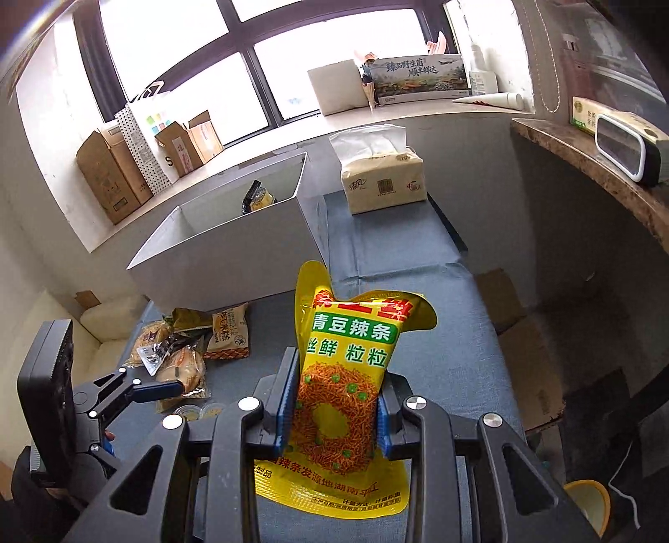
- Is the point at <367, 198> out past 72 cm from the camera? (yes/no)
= no
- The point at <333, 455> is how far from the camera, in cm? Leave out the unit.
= 8.7
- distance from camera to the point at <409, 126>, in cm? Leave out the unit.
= 41.7
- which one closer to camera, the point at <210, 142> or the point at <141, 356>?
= point at <141, 356>
